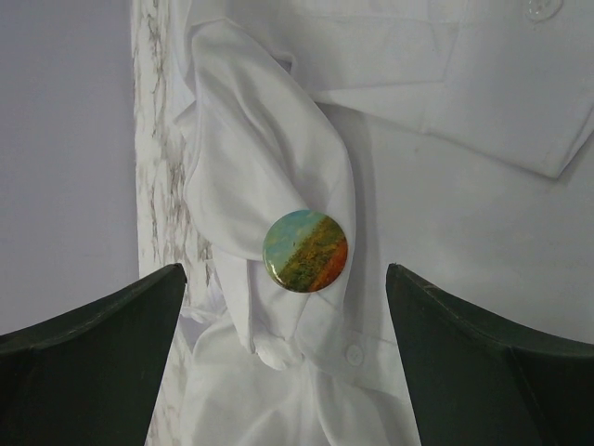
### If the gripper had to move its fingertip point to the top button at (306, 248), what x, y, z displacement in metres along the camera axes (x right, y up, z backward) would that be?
(0.010, 0.008, -0.034)

